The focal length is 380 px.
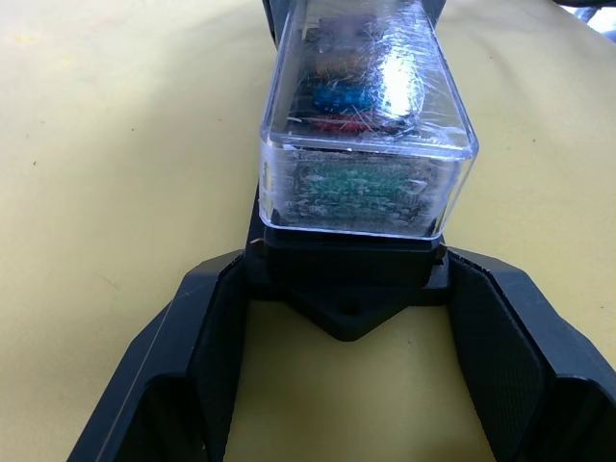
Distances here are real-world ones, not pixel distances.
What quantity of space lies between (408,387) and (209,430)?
4.6 cm

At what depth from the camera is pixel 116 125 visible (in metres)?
0.15

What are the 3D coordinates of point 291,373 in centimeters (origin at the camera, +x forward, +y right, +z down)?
(8.8, -0.4, 3.3)

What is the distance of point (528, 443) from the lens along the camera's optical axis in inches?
2.55

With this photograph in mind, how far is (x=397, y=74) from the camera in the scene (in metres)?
0.08

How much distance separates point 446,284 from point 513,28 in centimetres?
20.9

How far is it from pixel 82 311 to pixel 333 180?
7.4 centimetres

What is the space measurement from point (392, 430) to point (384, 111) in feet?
0.21

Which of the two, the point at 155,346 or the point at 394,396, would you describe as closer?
the point at 155,346

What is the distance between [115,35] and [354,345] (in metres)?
0.22

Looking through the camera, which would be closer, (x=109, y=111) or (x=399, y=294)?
(x=399, y=294)

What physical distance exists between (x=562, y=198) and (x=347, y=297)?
9.0 centimetres

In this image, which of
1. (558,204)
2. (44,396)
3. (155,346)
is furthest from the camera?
(558,204)

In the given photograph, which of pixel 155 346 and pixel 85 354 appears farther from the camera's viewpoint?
pixel 85 354

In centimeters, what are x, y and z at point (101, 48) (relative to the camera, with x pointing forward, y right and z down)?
(20.0, -10.9, -9.7)

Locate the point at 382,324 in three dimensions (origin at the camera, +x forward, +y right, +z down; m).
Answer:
(0.094, 0.019, 0.024)

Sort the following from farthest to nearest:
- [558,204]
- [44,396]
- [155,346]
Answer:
[558,204]
[44,396]
[155,346]

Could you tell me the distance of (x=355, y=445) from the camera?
0.08m

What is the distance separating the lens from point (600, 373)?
56 mm

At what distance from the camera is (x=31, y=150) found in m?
0.14

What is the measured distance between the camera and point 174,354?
0.06m

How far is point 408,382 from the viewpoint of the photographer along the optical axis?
0.09 metres

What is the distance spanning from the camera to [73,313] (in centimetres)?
9.6
